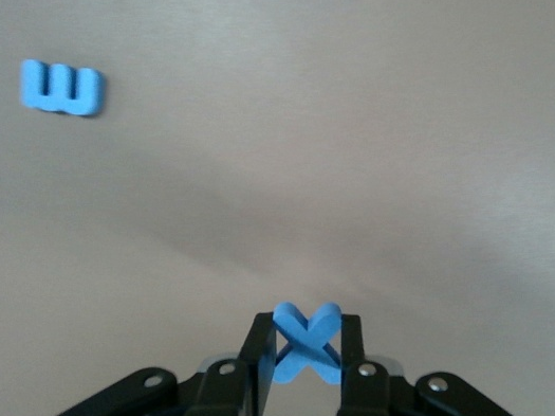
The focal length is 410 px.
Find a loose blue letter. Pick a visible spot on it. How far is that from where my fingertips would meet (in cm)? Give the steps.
Where the fingertips would meet: at (307, 350), depth ≈ 16.4 cm
Loose blue letter: at (60, 88), depth ≈ 20.5 cm
Ahead = object depth - fingertip depth = 20.5 - 16.4 = 4.1 cm
Right of the fingertips ≈ -12.7 cm
Down from the fingertips ≈ -11.6 cm
Straight-line distance = √(ahead² + right² + down²) = √(4.1² + (-12.7)² + (-11.6)²) = 17.7 cm
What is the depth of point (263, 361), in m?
0.135
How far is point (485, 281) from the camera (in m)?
0.235
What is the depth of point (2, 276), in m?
0.229
